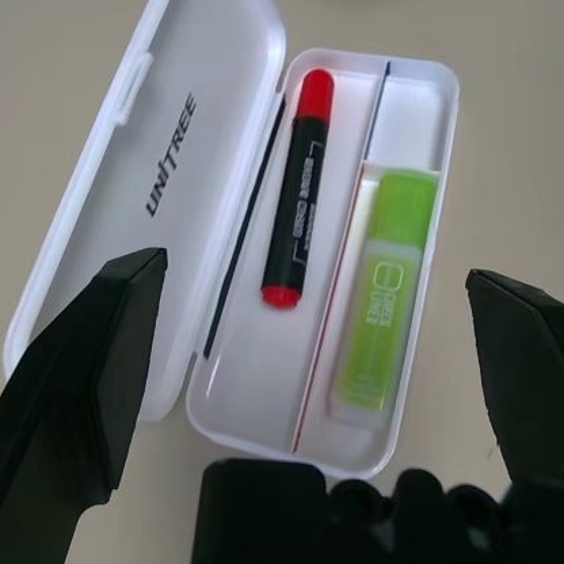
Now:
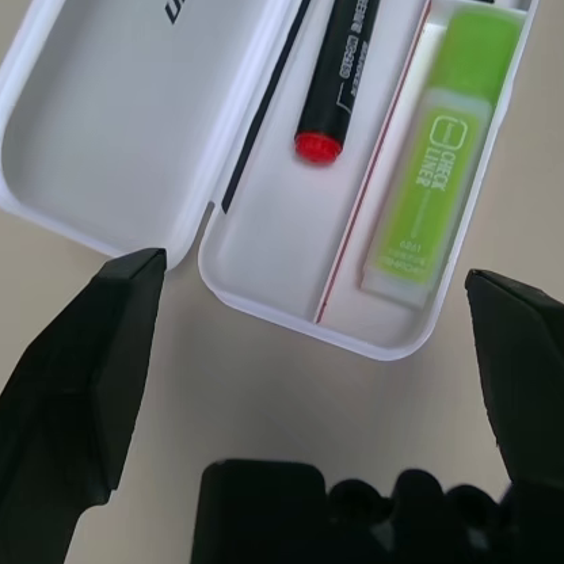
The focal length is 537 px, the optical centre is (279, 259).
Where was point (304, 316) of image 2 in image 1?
[282, 448]
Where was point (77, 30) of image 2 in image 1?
[79, 243]
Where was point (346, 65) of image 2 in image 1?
[298, 226]
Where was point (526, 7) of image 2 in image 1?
[439, 168]
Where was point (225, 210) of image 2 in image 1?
[207, 357]
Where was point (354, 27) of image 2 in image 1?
[302, 194]
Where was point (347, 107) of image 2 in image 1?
[302, 261]
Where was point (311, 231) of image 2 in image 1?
[281, 369]
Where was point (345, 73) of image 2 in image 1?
[297, 233]
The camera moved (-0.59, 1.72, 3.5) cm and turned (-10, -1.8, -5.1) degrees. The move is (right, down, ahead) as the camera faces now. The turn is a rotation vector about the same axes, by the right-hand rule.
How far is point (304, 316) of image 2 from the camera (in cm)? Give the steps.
Match in image 1: (282, 448)
Lens distortion: small
Without the rotation = (282, 448) rotated by (10, 1.8, 5.1) degrees = (286, 348)
Parallax in y = 348 - 316 = 32 px
Pixels from centre = 348 - 259 = 89 px
Depth = (focal length * move down - pixels from centre * move ahead) / parallax = (537 * 1.72 - 89 * 3.5) / 32 = (923.64 - 311.5) / 32 = 612.14 / 32 = 19.1 cm
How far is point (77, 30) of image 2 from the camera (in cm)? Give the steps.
Match in image 1: (79, 243)
Lens distortion: small
Without the rotation = (79, 243) rotated by (10, 1.8, 5.1) degrees = (100, 131)
Parallax in y = 131 - 30 = 101 px
Pixels from centre = 131 - 259 = -128 px
Depth = (focal length * move down - pixels from centre * move ahead) / parallax = (537 * 1.72 - (-128) * 3.5) / 101 = (923.64 - (-448)) / 101 = 1371.64 / 101 = 13.6 cm
